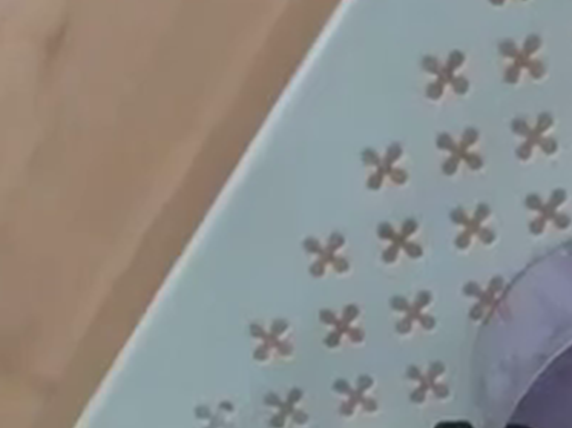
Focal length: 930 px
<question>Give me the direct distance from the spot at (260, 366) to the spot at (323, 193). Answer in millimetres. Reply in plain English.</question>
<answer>The vector from the spot at (260, 366) to the spot at (323, 193) has a length of 29 mm.</answer>
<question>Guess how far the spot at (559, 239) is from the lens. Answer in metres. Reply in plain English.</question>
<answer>Looking through the camera, the spot at (559, 239) is about 0.137 m away.</answer>
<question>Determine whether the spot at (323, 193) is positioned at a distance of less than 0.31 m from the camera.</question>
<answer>yes</answer>
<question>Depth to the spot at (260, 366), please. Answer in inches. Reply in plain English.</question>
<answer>The spot at (260, 366) is at a depth of 5.7 in.</answer>
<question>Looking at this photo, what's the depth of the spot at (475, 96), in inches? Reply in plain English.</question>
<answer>From the lens, the spot at (475, 96) is about 5.4 in away.</answer>
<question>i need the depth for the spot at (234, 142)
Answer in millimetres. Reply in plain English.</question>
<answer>The z-distance from the camera to the spot at (234, 142) is 300 mm.</answer>
